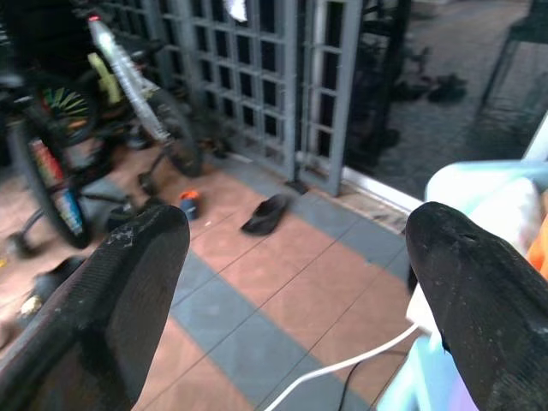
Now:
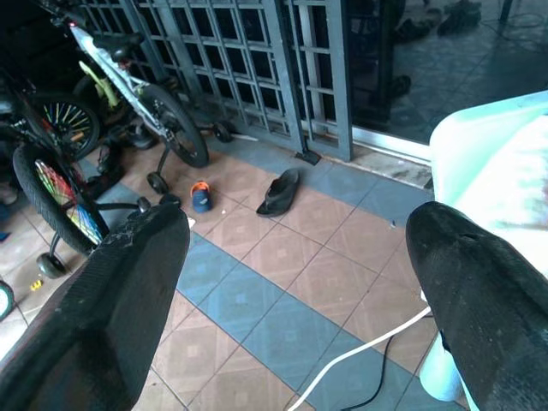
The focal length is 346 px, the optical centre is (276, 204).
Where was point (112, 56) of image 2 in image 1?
[130, 55]
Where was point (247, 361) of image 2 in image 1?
[210, 372]
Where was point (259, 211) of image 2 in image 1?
[243, 229]
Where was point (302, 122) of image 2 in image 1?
[298, 152]
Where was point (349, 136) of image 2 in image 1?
[339, 174]
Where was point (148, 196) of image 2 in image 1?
[135, 195]
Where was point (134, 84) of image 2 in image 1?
[143, 85]
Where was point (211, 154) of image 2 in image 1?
[203, 166]
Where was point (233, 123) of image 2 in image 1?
[230, 142]
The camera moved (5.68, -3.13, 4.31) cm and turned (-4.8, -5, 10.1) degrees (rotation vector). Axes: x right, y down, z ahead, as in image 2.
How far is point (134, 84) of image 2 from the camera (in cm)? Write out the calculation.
In image 1: (143, 85)
Lens distortion: small
Corrected for the turn = (143, 85) rotated by (4.8, 5, -10.1) degrees = (152, 79)
Disparity in x = 152 - 134 = 18 px
Pixels from centre = 152 - 276 = -124 px
Depth = (focal length * move right - pixels from centre * move ahead) / disparity = (346 * 5.68 - (-124) * 4.31) / 18 = (1965.28 - (-534.44)) / 18 = 2499.72 / 18 = 138.9 cm
